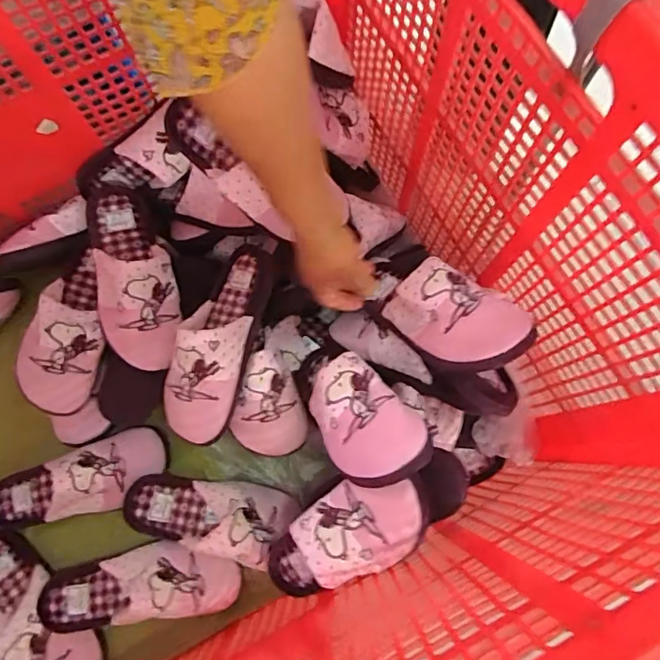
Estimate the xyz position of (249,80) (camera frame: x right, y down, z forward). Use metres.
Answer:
(-0.054, -0.168, 0.354)

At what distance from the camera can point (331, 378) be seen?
57.3 cm

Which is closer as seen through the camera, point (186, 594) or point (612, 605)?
point (612, 605)

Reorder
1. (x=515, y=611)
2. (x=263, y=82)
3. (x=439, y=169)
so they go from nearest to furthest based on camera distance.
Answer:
(x=515, y=611)
(x=263, y=82)
(x=439, y=169)

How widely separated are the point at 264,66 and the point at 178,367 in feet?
1.198

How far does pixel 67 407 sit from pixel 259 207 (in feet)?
1.171

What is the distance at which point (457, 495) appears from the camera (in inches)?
21.03

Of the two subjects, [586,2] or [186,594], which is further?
[186,594]

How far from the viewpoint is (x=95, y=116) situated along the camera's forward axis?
63.2cm

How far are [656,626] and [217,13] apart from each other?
1.252 feet

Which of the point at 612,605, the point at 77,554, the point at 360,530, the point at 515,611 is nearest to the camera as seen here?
the point at 612,605

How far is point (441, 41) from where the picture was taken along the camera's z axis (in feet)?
1.577

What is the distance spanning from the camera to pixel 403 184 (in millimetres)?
735

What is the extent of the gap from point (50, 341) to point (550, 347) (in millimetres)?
592

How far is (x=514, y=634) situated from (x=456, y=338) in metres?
0.285

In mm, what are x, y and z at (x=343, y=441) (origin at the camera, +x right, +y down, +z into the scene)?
(14, 116, 545)

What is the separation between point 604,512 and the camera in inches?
15.66

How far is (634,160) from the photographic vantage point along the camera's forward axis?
1.149 ft

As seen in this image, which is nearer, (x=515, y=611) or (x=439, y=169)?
(x=515, y=611)

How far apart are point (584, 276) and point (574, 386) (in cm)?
16.4

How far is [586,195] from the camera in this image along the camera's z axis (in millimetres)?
409

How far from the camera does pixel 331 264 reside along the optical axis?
0.481 metres

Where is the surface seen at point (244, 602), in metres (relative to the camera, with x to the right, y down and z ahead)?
(-0.116, 0.366, 0.705)
